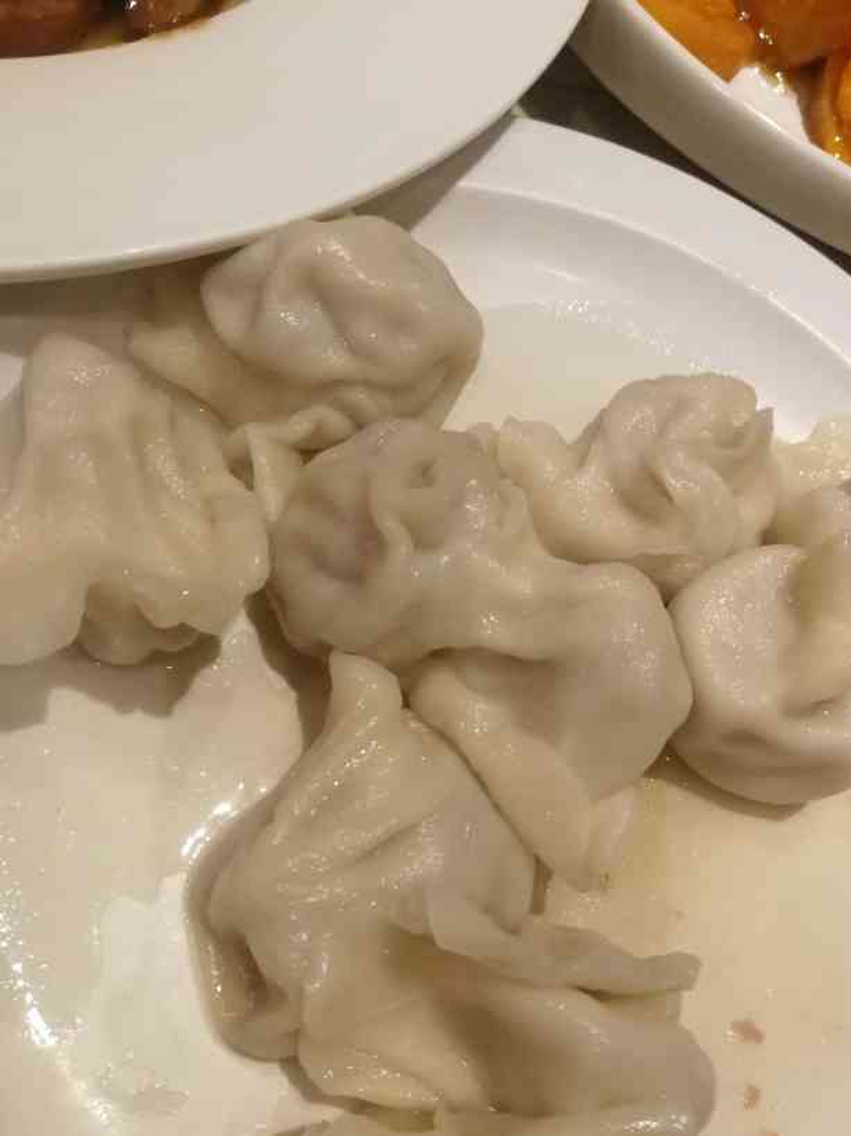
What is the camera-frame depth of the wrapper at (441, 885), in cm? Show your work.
Edge pixels: (310, 744), (706, 1118)
Actual span parallel to the image plane: about 9.1 cm
Span in the image = sqrt((706 - 310)^2 + (1118 - 744)^2) = 545 px
Focal length: about 1010 px
Distance = focal length * actual span / span in the image = 1010 * 9.1 / 545 = 16.9 cm
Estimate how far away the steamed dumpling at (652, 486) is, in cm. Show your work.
Edge pixels: (497, 458), (774, 458)
Actual span parallel to the image plane: about 6.0 cm
Span in the image = 774 - 497 = 277 px
Distance = focal length * actual span / span in the image = 1010 * 6.0 / 277 = 21.9 cm
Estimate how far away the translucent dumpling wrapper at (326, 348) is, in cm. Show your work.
Edge pixels: (136, 361), (453, 278)
Actual span parallel to the image plane: about 6.8 cm
Span in the image = sqrt((453 - 136)^2 + (361 - 278)^2) = 328 px
Distance = focal length * actual span / span in the image = 1010 * 6.8 / 328 = 20.9 cm
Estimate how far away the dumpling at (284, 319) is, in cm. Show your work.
Edge pixels: (152, 374), (464, 294)
Actual span parallel to the image plane: about 6.7 cm
Span in the image = sqrt((464 - 152)^2 + (374 - 294)^2) = 322 px
Distance = focal length * actual span / span in the image = 1010 * 6.7 / 322 = 21.0 cm
